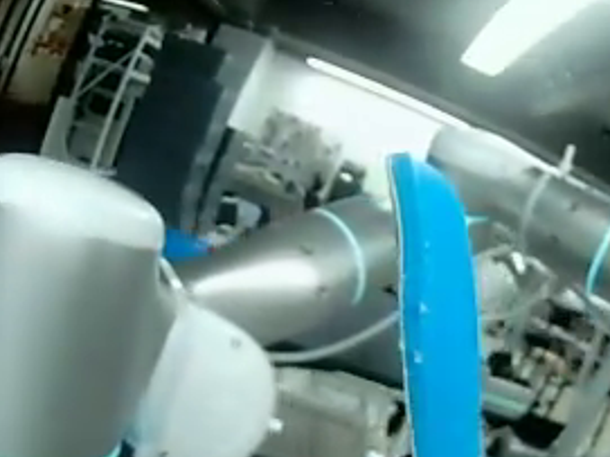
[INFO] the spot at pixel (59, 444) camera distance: 6.0in.
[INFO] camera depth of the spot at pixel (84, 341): 6.1in.
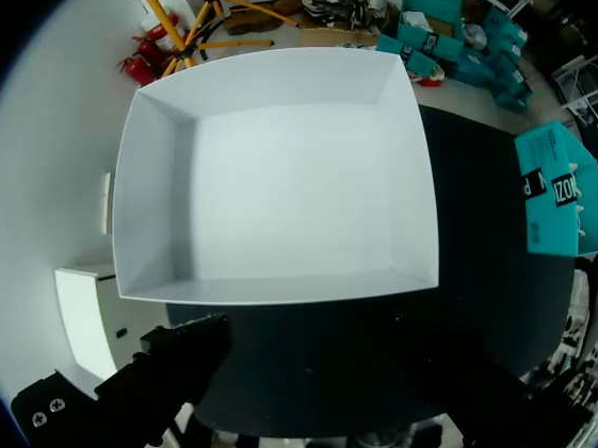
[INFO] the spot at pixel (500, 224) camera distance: 13.0in.
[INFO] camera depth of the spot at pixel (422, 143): 8.2in.
